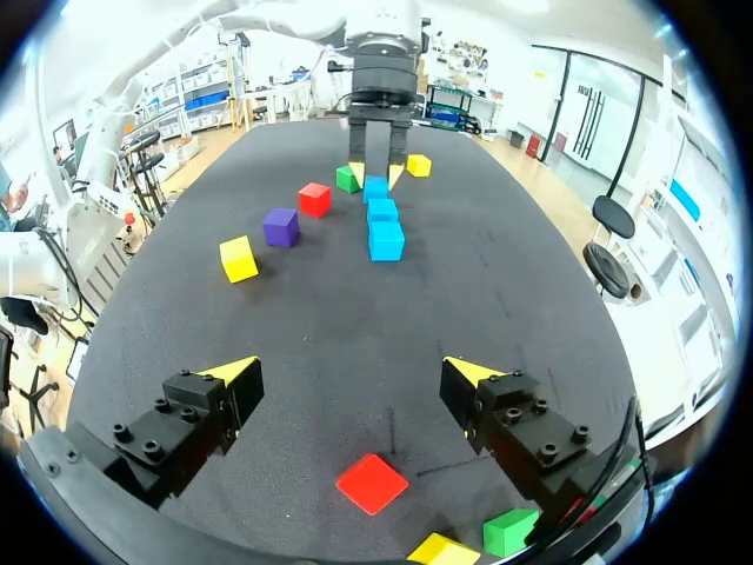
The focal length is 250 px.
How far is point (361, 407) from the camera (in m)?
0.159
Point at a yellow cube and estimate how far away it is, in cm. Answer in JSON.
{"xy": [237, 253], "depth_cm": 21.2}
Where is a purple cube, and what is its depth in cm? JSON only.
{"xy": [280, 223], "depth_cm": 24.4}
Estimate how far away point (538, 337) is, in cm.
20.0
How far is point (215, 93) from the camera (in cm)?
299.1
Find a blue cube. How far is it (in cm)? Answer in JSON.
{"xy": [385, 234], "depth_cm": 24.2}
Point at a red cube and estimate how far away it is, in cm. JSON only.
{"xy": [314, 197], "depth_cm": 28.2}
